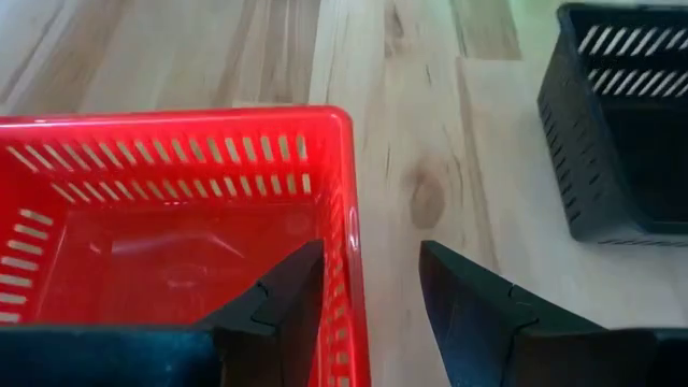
Is a rightward sweep from the image centre the one that risks meeting the red basket at (x=161, y=202)? Answer in JSON.
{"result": "no"}
If I push the black basket at (x=613, y=100) from its right side, will it move away from the centre or toward the centre of the photo? Answer in JSON.
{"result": "toward the centre"}
